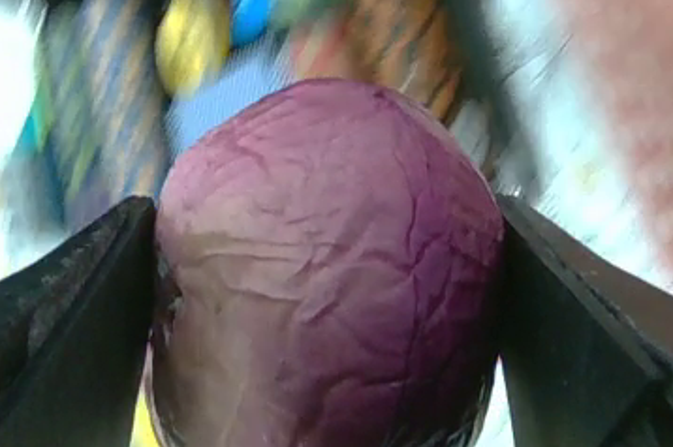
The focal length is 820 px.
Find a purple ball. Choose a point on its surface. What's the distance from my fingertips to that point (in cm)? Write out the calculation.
Where the fingertips would meet: at (322, 210), depth ≈ 14.9 cm
Purple ball: at (328, 203), depth ≈ 11.1 cm
Ahead = object depth − fingertip depth = 11.1 − 14.9 = -3.8 cm
Right of the fingertips ≈ 0.1 cm
Down from the fingertips ≈ -0.6 cm
Straight-line distance = √(ahead² + right² + down²) = √((-3.8)² + 0.1² + (-0.6)²) = 3.8 cm
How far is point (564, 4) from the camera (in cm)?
33.9
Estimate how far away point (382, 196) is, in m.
0.112
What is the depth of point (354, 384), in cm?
10.6
